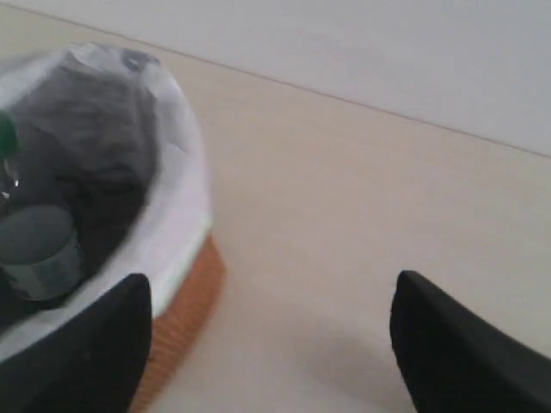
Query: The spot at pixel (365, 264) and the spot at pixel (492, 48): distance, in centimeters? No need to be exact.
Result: approximately 26 cm
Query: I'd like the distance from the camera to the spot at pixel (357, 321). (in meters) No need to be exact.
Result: approximately 0.44 m
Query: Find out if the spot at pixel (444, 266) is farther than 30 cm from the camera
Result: yes
